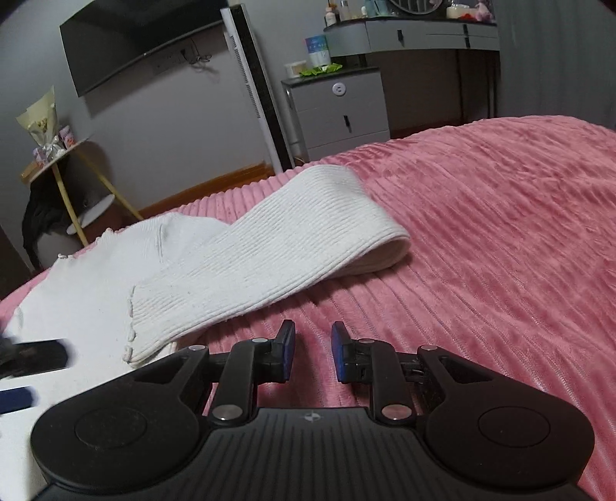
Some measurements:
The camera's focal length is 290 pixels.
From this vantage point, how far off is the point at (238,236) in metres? ~0.220 m
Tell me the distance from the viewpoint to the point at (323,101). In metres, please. ~1.059 m
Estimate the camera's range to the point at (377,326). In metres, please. ~0.154 m
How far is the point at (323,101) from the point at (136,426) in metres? ~1.230 m
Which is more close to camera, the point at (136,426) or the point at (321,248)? the point at (136,426)
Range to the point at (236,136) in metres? ~1.492 m
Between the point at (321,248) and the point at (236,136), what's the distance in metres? ~1.545 m
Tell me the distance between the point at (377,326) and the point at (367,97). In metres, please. ~1.195 m
